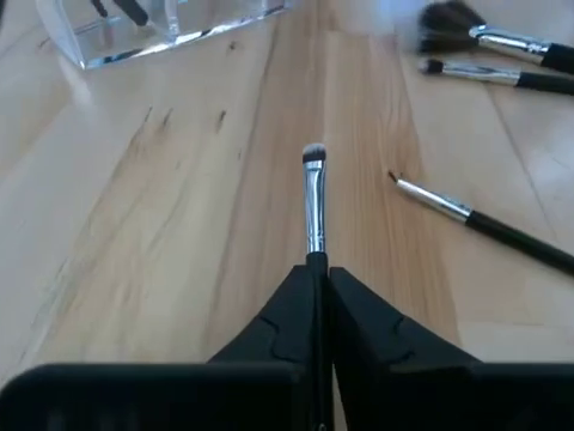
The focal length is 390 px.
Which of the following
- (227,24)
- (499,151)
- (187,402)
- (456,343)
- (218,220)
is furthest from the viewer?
(227,24)

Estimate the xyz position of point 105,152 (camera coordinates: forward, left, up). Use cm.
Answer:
(17.5, 8.2, 2.8)

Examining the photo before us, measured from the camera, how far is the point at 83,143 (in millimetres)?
179

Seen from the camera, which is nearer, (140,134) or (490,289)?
(490,289)

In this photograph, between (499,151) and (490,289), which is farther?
(499,151)

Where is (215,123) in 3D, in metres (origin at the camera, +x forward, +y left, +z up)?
(0.190, 0.035, 0.045)

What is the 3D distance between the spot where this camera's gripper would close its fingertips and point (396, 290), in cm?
3.5

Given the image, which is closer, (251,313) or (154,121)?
(251,313)

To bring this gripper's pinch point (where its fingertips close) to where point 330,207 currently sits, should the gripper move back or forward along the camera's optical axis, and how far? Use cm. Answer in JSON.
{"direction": "forward", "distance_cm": 4.6}

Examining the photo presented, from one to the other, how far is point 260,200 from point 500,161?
0.365ft

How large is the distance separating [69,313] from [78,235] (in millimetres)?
33

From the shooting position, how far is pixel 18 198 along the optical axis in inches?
6.11

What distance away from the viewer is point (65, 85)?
0.21m

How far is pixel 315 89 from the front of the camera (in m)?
0.21

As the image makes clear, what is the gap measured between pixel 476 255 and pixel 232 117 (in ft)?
0.41

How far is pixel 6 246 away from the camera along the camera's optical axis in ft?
0.46

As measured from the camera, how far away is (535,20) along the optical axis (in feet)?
0.92

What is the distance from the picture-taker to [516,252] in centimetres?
14.2

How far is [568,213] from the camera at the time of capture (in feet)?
0.51

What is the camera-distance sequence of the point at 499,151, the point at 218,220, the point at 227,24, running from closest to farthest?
the point at 218,220 → the point at 499,151 → the point at 227,24

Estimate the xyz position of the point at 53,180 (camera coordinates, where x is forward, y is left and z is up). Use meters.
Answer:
(0.162, 0.099, 0.015)

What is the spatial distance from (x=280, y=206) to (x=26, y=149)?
12.1 cm

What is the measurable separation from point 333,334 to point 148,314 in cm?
6.3

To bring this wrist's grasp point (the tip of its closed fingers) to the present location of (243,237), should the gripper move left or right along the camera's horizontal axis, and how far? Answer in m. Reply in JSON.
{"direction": "left", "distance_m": 0.026}

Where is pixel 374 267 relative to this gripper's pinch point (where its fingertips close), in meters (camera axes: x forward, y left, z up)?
(0.027, -0.021, 0.002)

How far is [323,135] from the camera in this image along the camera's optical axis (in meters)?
0.18

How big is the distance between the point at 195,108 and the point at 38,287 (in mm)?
111
